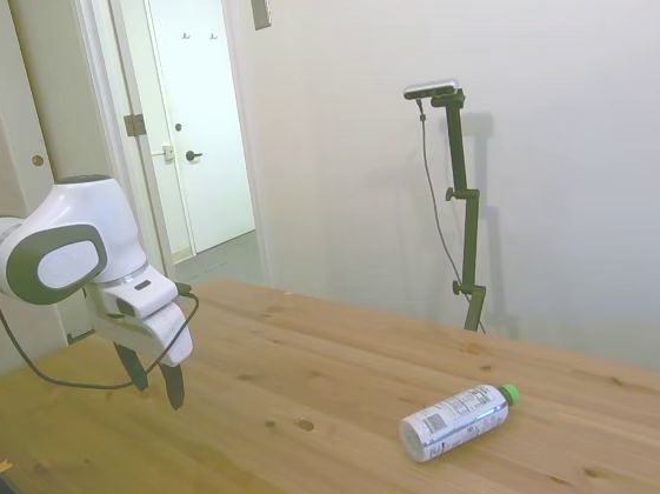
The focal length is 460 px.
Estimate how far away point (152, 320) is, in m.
0.584
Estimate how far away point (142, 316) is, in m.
0.578
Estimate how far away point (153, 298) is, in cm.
58.7
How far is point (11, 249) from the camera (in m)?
0.506
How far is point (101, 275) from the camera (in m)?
0.590
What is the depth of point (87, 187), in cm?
56.2
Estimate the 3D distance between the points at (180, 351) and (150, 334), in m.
0.047
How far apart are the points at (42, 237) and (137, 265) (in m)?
0.130
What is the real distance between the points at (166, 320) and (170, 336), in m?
0.022
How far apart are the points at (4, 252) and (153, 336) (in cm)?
20.4
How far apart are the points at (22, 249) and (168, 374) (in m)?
0.262
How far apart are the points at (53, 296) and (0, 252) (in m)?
0.076
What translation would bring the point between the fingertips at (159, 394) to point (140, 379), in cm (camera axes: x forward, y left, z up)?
1.9, 3.5, 1.7
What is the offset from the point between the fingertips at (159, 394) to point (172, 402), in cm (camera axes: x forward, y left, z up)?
-4.2, -3.0, 0.3
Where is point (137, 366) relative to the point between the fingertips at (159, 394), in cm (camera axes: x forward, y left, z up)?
1.3, 3.8, 3.9
